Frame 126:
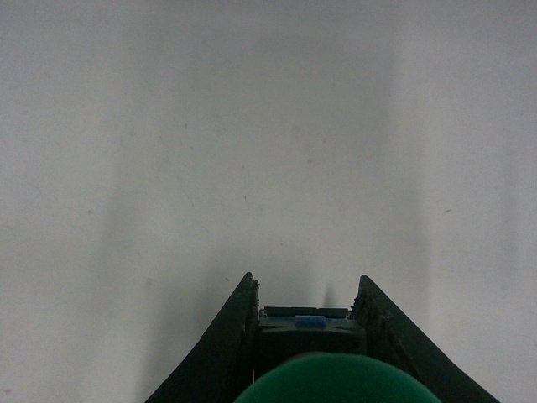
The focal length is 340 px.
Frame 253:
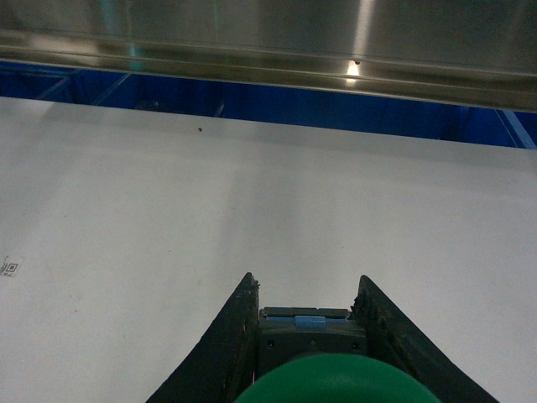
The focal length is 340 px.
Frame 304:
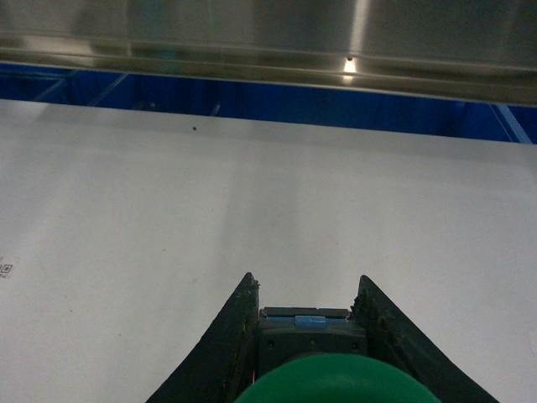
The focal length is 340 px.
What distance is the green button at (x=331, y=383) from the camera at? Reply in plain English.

The camera is 0.058 meters from the green button at (x=331, y=383).

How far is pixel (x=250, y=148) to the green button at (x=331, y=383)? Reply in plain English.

Around 0.348 meters.

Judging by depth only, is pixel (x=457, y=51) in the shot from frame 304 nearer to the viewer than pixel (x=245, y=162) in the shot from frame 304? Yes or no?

yes

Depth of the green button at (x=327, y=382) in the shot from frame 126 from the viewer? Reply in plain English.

Close to 0.059 meters.

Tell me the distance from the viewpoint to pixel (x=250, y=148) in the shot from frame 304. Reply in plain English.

Somewhere near 0.389 meters.

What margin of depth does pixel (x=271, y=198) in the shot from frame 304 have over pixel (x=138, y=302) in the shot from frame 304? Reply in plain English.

Approximately 0.069 meters.

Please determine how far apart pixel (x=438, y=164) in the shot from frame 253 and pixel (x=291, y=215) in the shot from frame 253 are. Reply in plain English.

The distance is about 0.189 meters.

